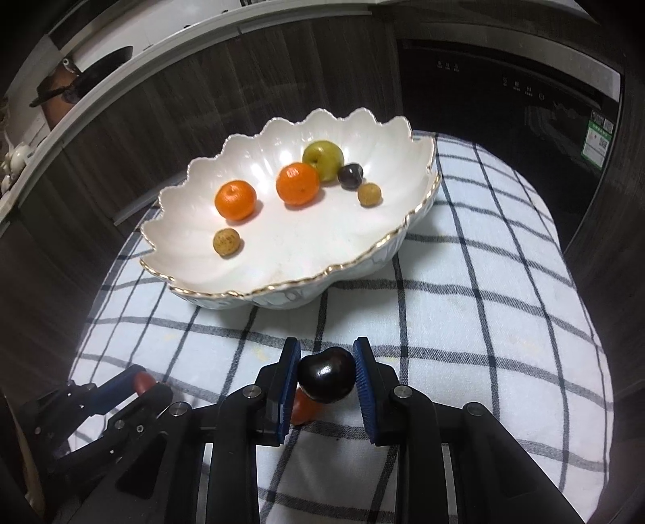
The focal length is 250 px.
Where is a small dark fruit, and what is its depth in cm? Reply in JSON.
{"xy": [350, 175], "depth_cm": 24.0}
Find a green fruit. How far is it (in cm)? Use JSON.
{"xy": [323, 159], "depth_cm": 23.9}
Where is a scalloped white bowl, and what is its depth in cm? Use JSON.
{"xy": [282, 290], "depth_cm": 11.7}
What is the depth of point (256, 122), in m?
0.556
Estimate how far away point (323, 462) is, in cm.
11.6
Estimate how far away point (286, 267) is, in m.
0.204
